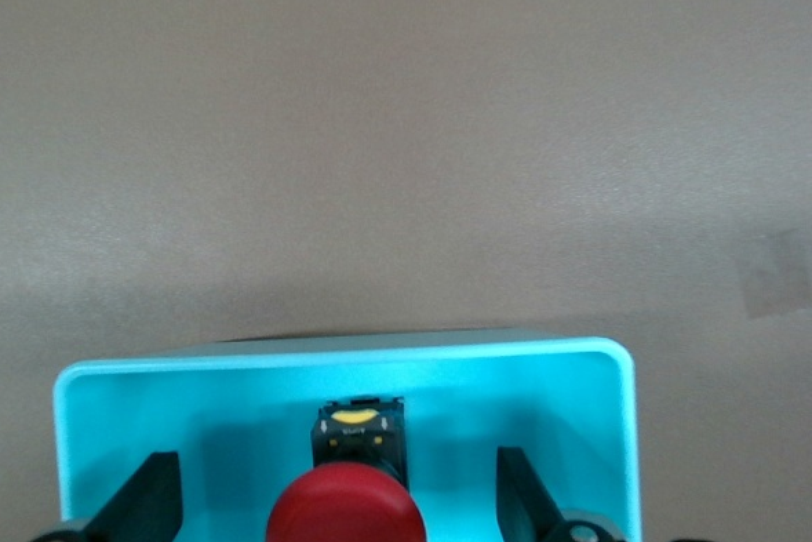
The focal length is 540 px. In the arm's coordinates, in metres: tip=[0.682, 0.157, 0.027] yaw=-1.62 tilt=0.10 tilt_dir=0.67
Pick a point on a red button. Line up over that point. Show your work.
Red button: pixel (345, 526)
Spot straight below the gripper: (341, 461)
Offset right in the image ≈ 0.007 m
Offset up in the image ≈ 0.003 m
Image right, in the arm's axes = (cos(yaw), sin(yaw)) = (cos(-1.62), sin(-1.62)) = (-0.049, -0.999)
Image up, in the arm's axes = (-sin(yaw), cos(yaw)) = (0.999, -0.049)
Move = offset right × image right + offset up × image up = 0.007 × (-0.049, -0.999) + 0.003 × (0.999, -0.049) = (0.003, -0.007) m
New position = tip + move = (0.682, 0.157) + (0.003, -0.007) = (0.685, 0.150) m
Length of the move = √(0.003² + (-0.007)²) = 0.008 m
Lined up before the move (within 0.02 m)? 0.008 < 0.02, so yes
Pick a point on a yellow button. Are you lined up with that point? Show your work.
Yellow button: pixel (345, 415)
Spot straight below the gripper: (341, 461)
Offset right in the image ≈ 0.004 m
Offset up in the image ≈ 0.018 m
Image right, in the arm's axes = (cos(yaw), sin(yaw)) = (cos(-1.62), sin(-1.62)) = (-0.049, -0.999)
Image up, in the arm's axes = (-sin(yaw), cos(yaw)) = (0.999, -0.049)
Move = offset right × image right + offset up × image up = 0.004 × (-0.049, -0.999) + 0.018 × (0.999, -0.049) = (0.018, -0.005) m
New position = tip + move = (0.682, 0.157) + (0.018, -0.005) = (0.700, 0.152) m
Length of the move = √(0.018² + (-0.005)²) = 0.019 m
Lined up (within 0.02 m)? 0.019 < 0.02, so yes
